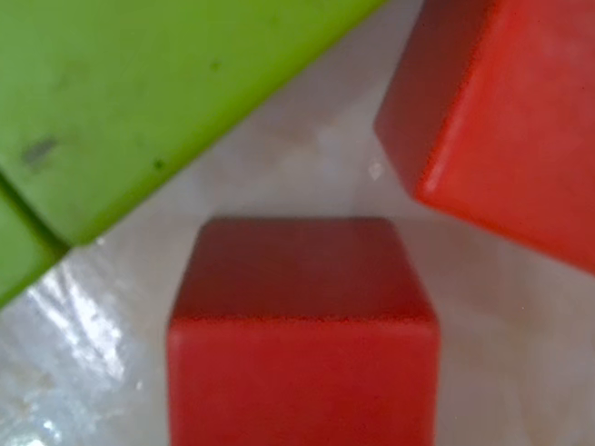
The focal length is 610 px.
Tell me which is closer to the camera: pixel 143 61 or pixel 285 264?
pixel 143 61

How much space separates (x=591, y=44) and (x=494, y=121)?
1.1cm

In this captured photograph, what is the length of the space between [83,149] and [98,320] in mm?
49

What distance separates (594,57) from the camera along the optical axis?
0.06 m

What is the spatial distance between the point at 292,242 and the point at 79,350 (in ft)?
0.13

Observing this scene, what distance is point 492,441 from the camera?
0.11 m

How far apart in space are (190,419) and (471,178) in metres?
0.04

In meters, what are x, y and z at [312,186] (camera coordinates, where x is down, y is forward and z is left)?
(-0.006, 0.093, -0.002)

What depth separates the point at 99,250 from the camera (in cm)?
9.4

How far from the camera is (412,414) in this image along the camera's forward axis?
0.225 feet

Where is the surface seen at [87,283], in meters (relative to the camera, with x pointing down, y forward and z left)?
(0.008, 0.096, 0.033)

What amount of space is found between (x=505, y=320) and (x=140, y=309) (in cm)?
5.8

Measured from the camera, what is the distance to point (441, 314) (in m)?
0.10

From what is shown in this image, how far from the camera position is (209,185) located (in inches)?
3.62

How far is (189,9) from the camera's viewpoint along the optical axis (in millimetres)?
52

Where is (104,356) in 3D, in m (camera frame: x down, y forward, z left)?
(0.019, 0.100, 0.031)

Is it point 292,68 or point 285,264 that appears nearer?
point 292,68

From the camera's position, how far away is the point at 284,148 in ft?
0.30

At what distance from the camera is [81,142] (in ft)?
0.18
